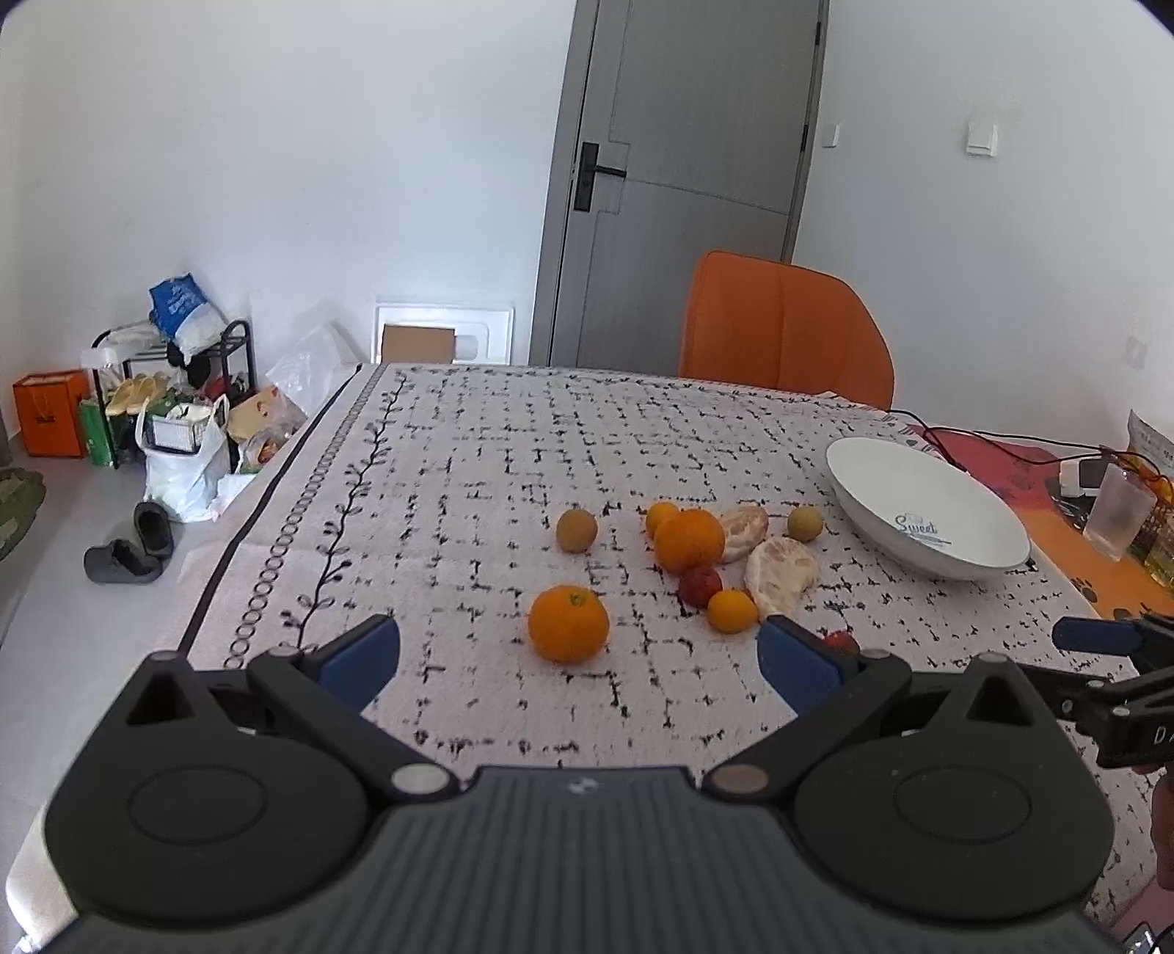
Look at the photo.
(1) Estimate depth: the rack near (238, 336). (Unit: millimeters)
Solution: 1538 mm
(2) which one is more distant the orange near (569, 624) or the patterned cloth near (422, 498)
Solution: The patterned cloth
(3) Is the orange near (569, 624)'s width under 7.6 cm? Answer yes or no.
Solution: Yes
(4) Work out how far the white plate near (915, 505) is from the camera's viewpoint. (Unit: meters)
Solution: 0.438 m
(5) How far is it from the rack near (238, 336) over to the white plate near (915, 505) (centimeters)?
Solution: 191.7 cm
